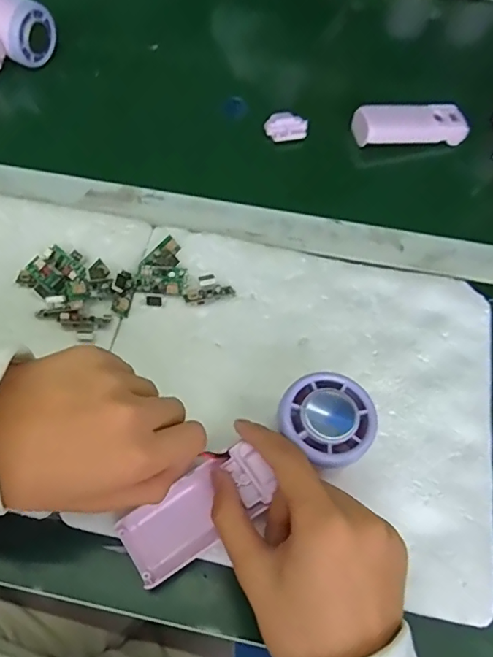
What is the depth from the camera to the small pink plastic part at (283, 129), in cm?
49.1
